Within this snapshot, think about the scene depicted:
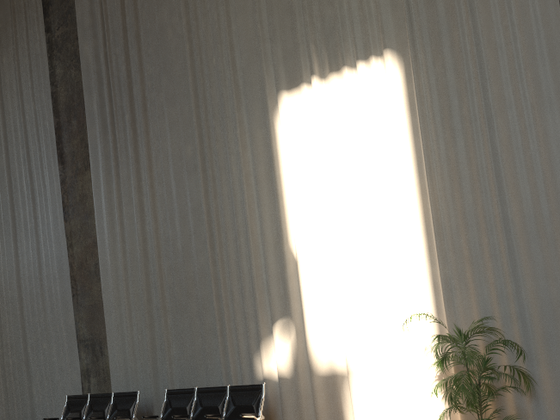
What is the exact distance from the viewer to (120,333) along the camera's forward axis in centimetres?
1181

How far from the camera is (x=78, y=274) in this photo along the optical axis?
508 inches

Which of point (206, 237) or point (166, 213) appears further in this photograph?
point (166, 213)

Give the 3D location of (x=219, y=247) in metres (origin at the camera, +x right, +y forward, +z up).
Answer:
(-0.83, 10.41, -0.52)

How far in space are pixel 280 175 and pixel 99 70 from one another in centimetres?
436

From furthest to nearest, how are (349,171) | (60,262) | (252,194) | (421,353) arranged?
(60,262) → (252,194) → (349,171) → (421,353)

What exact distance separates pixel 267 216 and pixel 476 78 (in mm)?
3180

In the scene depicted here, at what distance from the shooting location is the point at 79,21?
12.8 m

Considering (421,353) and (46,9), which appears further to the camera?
(46,9)

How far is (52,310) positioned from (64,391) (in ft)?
4.70

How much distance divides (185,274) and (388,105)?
391 cm

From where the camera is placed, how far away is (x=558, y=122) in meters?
7.53

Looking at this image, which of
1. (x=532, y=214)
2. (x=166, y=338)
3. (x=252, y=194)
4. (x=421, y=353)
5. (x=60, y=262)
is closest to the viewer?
(x=532, y=214)

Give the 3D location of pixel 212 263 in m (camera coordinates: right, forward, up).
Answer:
(-0.93, 10.48, -0.75)

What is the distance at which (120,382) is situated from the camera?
11736 millimetres

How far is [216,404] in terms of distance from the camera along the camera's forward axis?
30.4ft

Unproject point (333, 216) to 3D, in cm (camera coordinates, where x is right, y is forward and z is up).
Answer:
(64, 914, -8)

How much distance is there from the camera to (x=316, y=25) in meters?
9.57

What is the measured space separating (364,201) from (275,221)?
140 centimetres

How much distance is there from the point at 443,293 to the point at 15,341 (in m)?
8.93

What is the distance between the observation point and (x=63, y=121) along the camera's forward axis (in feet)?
43.8

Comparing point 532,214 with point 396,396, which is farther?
point 396,396

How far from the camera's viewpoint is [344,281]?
29.6 ft
